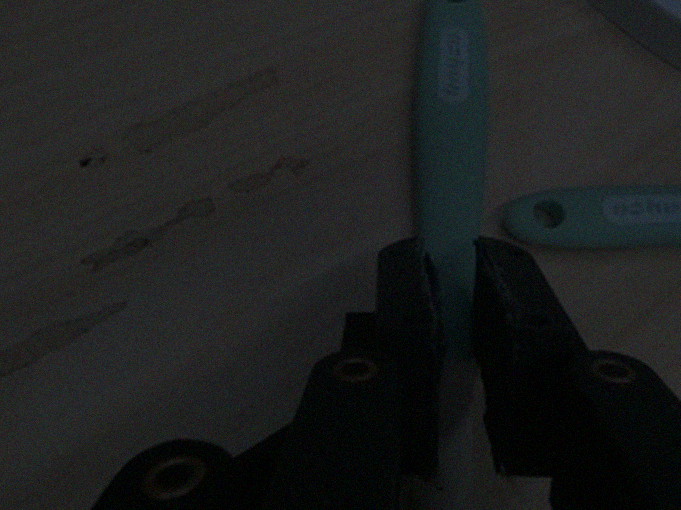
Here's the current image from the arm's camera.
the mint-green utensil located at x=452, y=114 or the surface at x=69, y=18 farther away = the surface at x=69, y=18
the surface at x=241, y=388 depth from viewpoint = 10.8cm
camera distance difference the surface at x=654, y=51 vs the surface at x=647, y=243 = 2.6cm
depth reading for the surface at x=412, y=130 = 13.1cm
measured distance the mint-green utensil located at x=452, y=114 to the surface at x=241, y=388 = 7.4cm
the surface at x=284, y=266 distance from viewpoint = 11.8cm
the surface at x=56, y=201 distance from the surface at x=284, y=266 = 5.3cm
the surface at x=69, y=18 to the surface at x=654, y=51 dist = 15.7cm
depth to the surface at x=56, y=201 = 12.6cm
